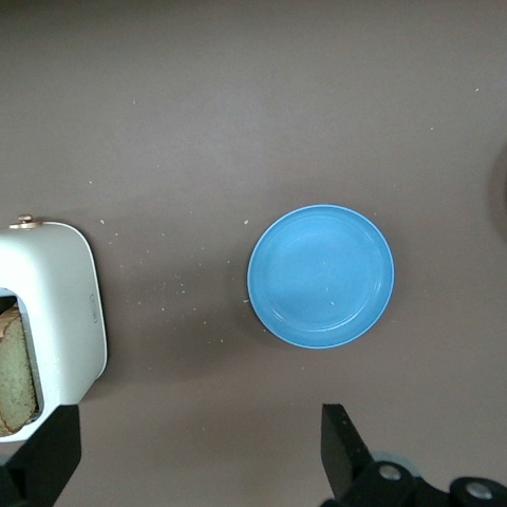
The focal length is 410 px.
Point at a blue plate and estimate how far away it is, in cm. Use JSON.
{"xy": [322, 263], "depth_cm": 56.5}
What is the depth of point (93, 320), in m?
0.529
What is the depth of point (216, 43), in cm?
52.2
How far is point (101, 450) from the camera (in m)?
0.614
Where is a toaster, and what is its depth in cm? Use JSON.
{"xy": [33, 264], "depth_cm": 40.9}
